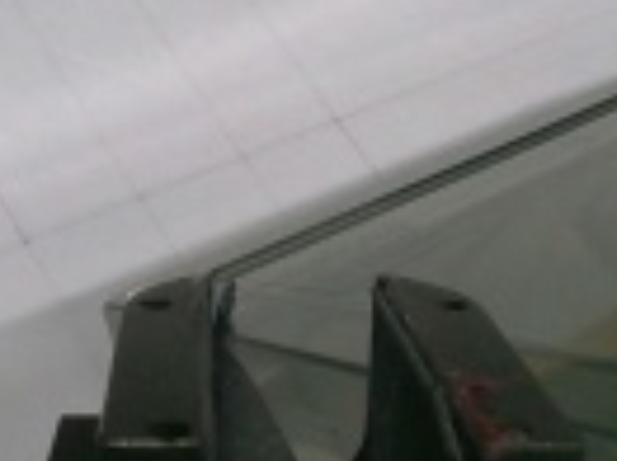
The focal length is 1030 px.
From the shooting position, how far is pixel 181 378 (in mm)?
90

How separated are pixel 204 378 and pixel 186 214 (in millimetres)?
153

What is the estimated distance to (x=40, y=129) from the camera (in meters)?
0.240

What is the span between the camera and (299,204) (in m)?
0.254

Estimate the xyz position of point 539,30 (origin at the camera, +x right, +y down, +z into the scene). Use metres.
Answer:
(0.067, -0.058, 0.318)

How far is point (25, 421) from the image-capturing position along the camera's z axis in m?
0.202

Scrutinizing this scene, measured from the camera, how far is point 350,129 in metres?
0.273

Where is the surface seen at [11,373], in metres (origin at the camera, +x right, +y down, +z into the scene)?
(-0.062, 0.030, 0.207)

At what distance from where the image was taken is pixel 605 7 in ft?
1.095

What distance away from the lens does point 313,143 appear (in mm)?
266

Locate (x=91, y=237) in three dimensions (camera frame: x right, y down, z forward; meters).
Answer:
(-0.050, 0.002, 0.230)

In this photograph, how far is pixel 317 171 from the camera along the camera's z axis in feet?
0.858

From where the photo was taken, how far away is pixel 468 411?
8.2 centimetres
